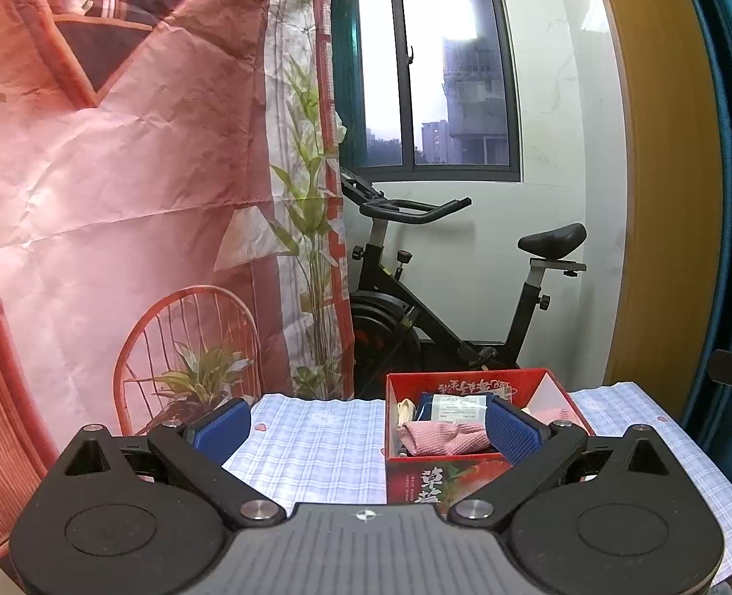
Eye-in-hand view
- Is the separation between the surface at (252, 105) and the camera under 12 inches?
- Nope
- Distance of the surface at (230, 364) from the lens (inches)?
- About 29.3 inches
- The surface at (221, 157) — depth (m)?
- About 0.674 metres
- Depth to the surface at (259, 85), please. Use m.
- About 0.748 metres
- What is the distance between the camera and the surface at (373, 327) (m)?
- About 1.405 metres
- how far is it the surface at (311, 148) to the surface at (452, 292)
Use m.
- About 0.879 metres
